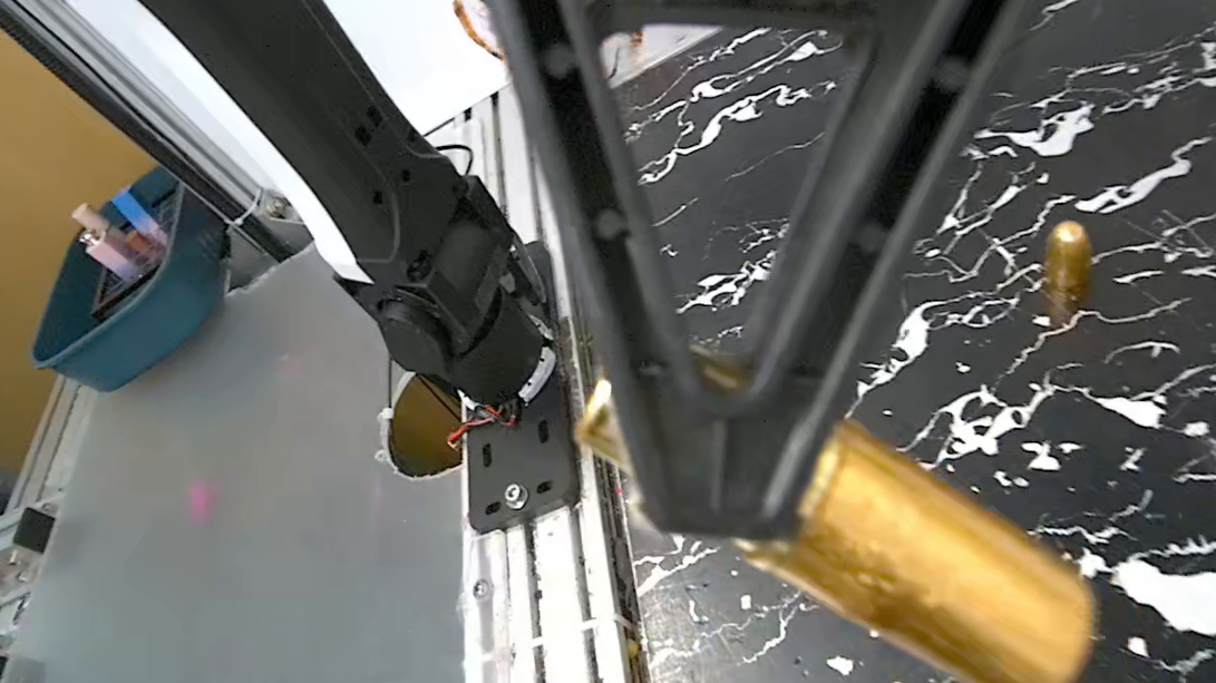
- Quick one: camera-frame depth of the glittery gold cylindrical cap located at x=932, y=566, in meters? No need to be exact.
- Roughly 0.08 meters from the viewpoint.
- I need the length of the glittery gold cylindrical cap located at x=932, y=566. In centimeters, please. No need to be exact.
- Roughly 3 centimeters at its longest.
